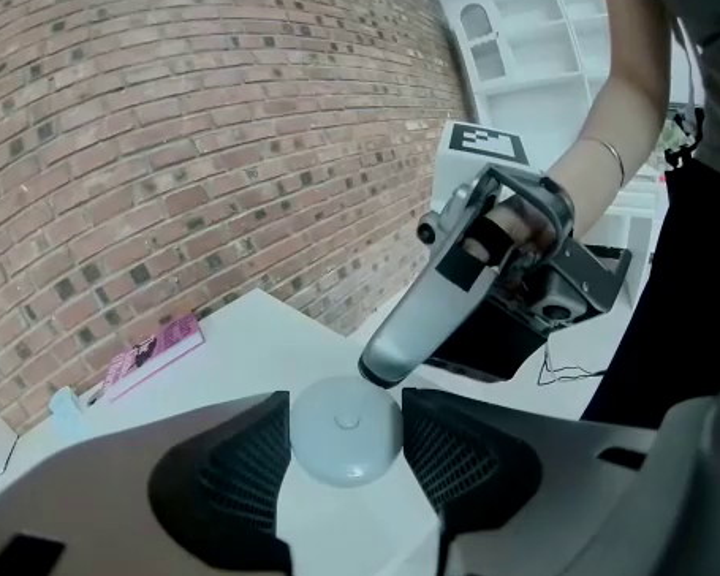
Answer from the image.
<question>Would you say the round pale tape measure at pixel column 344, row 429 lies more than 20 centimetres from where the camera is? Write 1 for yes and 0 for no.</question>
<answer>0</answer>
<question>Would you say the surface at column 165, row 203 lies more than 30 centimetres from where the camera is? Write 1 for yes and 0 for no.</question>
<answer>1</answer>
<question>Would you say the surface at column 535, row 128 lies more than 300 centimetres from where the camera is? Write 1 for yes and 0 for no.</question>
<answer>0</answer>
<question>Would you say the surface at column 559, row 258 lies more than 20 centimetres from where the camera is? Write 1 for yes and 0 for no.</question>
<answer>0</answer>
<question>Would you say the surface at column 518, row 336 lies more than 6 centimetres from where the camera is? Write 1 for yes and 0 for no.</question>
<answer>1</answer>
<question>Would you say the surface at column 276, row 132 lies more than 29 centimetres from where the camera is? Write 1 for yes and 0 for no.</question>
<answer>1</answer>
